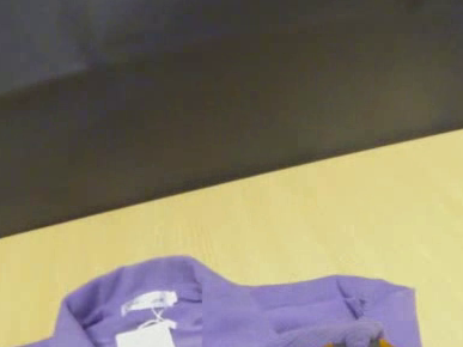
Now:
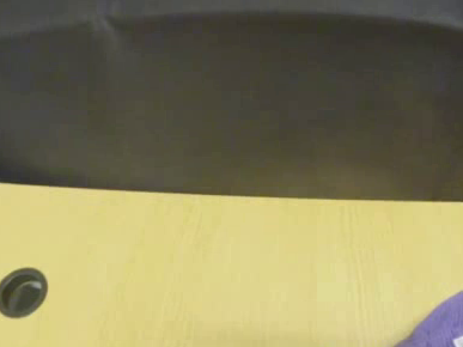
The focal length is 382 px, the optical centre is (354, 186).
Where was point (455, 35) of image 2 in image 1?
[83, 74]
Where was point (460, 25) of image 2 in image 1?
[83, 65]
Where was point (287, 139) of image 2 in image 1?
[23, 184]
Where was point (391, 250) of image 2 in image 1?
[98, 249]
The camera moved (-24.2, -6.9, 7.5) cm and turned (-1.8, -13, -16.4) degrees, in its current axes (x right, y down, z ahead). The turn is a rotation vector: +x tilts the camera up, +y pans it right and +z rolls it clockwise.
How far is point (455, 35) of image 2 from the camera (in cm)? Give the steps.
Same point in image 1: (83, 74)
Lens distortion: too large to triangulate
Depth by eye ≈ 28.5 cm
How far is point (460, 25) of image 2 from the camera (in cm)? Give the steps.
Same point in image 1: (83, 65)
Lens distortion: too large to triangulate
Depth by eye ≈ 27.9 cm
